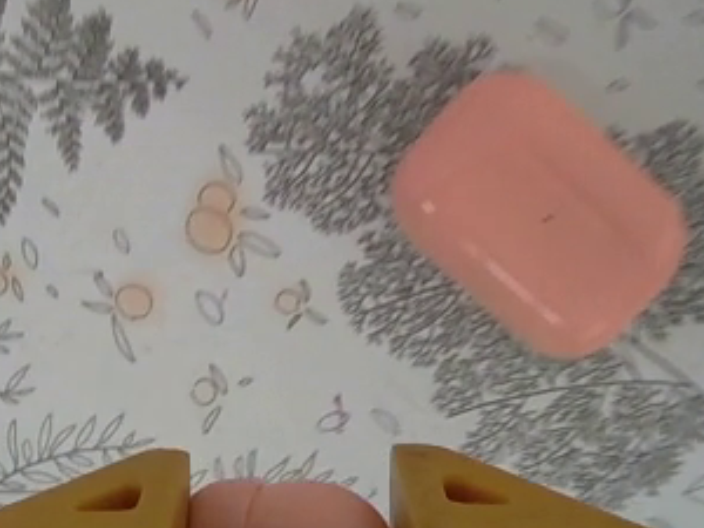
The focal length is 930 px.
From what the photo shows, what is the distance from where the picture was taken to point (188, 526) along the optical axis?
8.6 cm

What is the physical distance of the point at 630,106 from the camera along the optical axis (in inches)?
8.37

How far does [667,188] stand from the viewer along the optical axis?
0.705 feet

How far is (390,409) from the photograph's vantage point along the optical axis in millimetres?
219

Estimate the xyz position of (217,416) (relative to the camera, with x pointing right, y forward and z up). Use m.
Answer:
(-0.032, 0.218, -0.035)

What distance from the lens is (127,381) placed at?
216mm

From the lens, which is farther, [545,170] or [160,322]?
[160,322]

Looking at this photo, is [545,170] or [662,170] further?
[662,170]

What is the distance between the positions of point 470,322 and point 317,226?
0.135ft

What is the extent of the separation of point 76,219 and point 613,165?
120mm

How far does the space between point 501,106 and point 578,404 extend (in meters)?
0.072

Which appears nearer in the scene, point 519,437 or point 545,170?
point 545,170

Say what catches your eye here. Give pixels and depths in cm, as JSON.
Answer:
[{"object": "closed pink case", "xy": [540, 207], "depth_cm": 19.4}]

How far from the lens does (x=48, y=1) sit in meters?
0.207

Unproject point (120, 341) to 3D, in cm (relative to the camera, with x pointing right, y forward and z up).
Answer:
(-5.4, 21.5, -1.8)

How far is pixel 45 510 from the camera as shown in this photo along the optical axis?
79mm

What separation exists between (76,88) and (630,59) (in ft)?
0.419

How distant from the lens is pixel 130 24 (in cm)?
20.8
